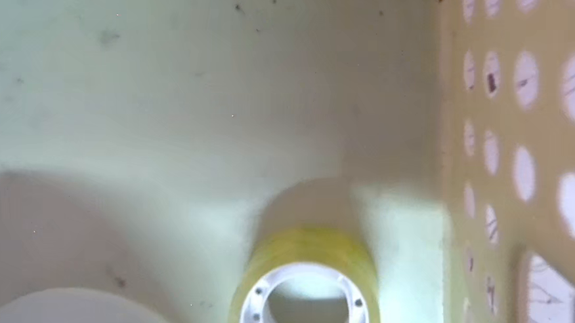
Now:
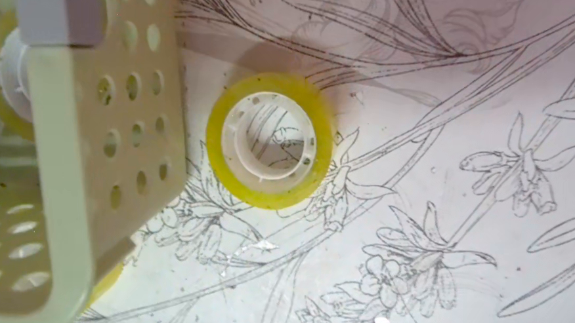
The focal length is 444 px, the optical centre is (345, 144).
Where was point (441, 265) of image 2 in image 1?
out of view
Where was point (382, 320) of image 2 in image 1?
out of view
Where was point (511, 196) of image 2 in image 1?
out of view
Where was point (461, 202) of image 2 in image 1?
out of view
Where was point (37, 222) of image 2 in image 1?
out of view
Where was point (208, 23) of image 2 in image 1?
out of view
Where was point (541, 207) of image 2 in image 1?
out of view
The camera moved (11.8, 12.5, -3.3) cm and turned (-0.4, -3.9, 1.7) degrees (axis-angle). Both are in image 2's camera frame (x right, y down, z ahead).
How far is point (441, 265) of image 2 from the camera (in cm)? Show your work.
Same point in image 1: out of view, so can't triangulate
Depth by eye ≈ 18.6 cm
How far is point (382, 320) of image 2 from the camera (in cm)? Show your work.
Same point in image 1: out of view, so can't triangulate
Depth by eye ≈ 19.3 cm
